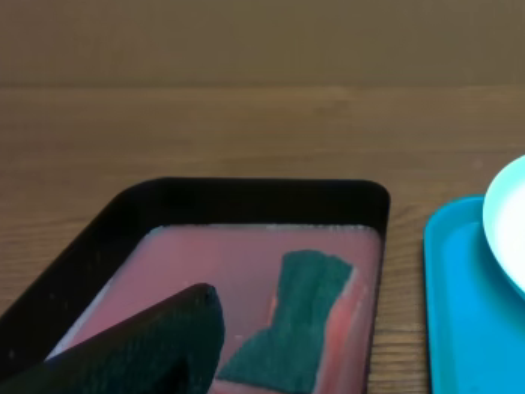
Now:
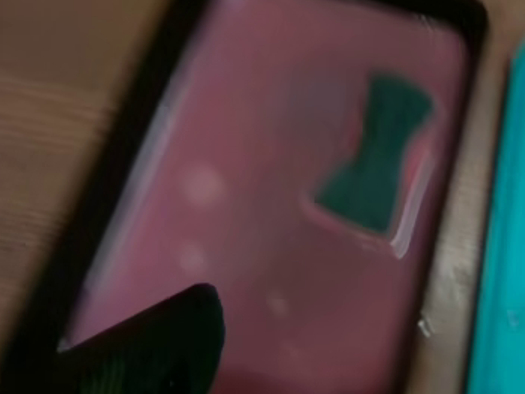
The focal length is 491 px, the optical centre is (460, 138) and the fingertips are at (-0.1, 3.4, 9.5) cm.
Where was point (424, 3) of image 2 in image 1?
[336, 216]
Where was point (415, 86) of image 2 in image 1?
[330, 255]
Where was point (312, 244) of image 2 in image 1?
out of view
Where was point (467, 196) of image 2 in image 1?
[401, 358]
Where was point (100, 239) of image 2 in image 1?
out of view
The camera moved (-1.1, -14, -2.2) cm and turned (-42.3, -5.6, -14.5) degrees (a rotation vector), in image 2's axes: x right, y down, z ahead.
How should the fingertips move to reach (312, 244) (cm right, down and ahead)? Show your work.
In image 1: out of view, so can't triangulate
Depth by eye ≈ 28.5 cm
Right of the camera = (x - centre x) × depth / focal length = (312 - 460) × 28.5 / 491 = -8.6 cm
Down from the camera = (y - centre y) × depth / focal length = (244 - 138) × 28.5 / 491 = 6.2 cm
Offset = (right, down, depth) - fingertips = (-8.6, 6.2, 28.5) - (-0.1, 3.4, 9.5) = (-8.5, 2.8, 19.0) cm
Would closing now pinch that exact spot? no
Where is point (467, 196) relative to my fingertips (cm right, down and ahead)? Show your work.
In image 1: (401, 358)
Lens distortion: small
Corrected for the turn = (401, 358) rotated by (42.3, 5.6, 14.5) degrees = (448, -35)
Disparity in y = -35 - 196 = -231 px
Pixels from centre = -35 - 138 = -173 px
Depth = (focal length × move down - pixels from centre × move ahead) / disparity = (491 × (-14) - (-173) × (-2.2)) / (-231) = (-6874 - 380.6) / (-231) = -7254.6 / (-231) = 31.4 cm
Right of the camera = (x - centre x) × depth / focal length = (467 - 460) × 31.4 / 491 = 0.4 cm
Down from the camera = (y - centre y) × depth / focal length = (196 - 138) × 31.4 / 491 = 3.7 cm
Offset = (right, down, depth) - fingertips = (0.4, 3.7, 31.4) - (-0.1, 3.4, 9.5) = (0.5, 0.3, 21.9) cm
Would closing now pinch that exact spot? no
